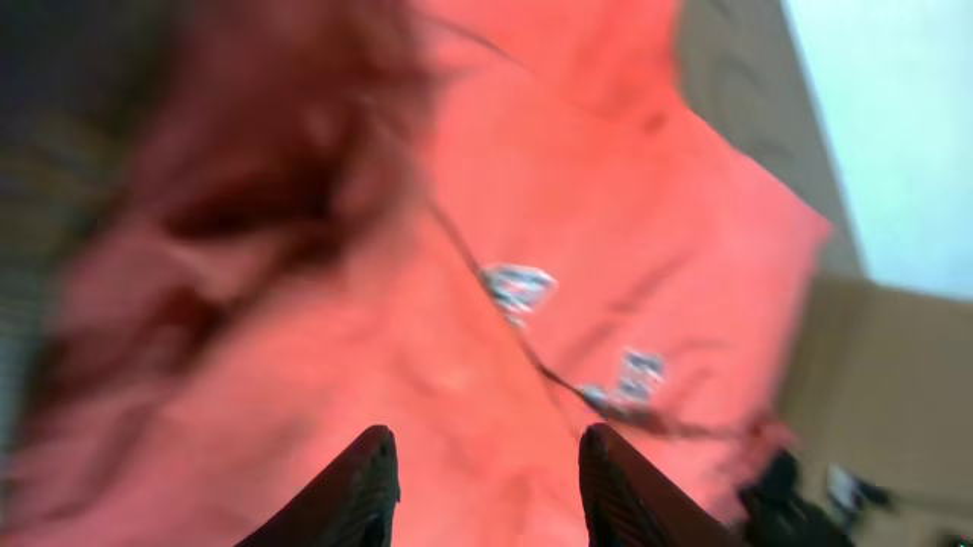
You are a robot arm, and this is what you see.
[request] What's the remaining forward stroke to the blurred red cloth at pixel column 455, row 335?
Options: 116 mm | 164 mm
[reply] 116 mm
[request] The blurred red cloth at pixel column 455, row 335 left of the gripper?
Options: Yes | No
[reply] Yes
